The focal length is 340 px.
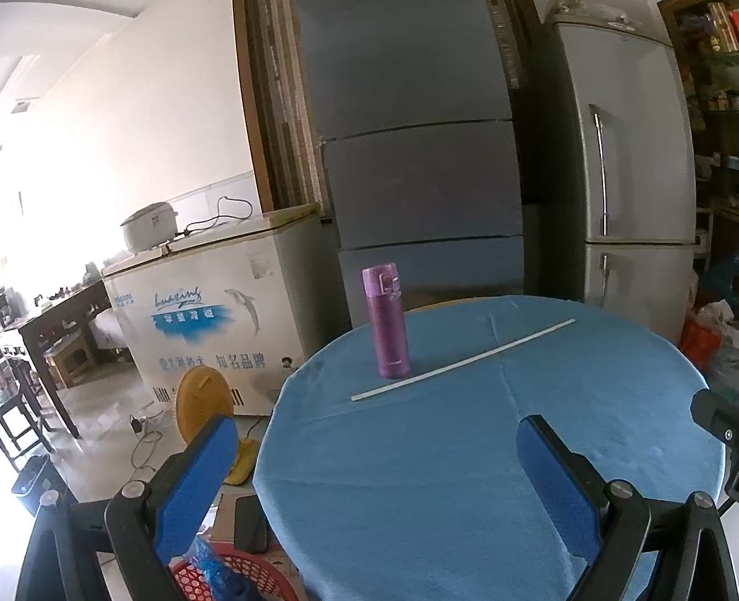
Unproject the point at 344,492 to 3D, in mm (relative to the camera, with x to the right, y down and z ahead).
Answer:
(-34, 253, 398)

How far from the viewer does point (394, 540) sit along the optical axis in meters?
0.317

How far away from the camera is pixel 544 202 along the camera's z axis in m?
1.367

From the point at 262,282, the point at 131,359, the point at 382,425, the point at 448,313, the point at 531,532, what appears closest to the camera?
the point at 531,532

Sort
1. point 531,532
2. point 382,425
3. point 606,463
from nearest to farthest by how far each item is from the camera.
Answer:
point 531,532
point 606,463
point 382,425

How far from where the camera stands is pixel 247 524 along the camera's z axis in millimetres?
515

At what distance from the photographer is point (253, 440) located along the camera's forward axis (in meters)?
1.312

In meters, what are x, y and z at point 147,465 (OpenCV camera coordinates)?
(-1.070, 0.768, 1.225)

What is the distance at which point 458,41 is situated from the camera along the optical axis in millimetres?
728

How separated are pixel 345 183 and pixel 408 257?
0.290 meters

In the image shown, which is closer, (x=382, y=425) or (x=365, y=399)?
(x=382, y=425)

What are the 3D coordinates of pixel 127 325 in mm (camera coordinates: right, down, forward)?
(-1229, 110, 1398)

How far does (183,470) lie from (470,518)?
1.206ft

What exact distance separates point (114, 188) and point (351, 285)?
2.118 metres

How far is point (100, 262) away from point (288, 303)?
2.105 meters

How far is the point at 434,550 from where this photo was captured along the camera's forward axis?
295mm

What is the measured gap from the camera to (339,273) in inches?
68.30

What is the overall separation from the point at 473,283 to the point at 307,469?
2.442 ft

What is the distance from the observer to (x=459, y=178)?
2.911 ft

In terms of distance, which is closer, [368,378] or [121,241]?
[368,378]

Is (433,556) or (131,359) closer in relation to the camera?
(433,556)

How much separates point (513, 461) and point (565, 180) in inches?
41.36

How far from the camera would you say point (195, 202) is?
1.775 metres
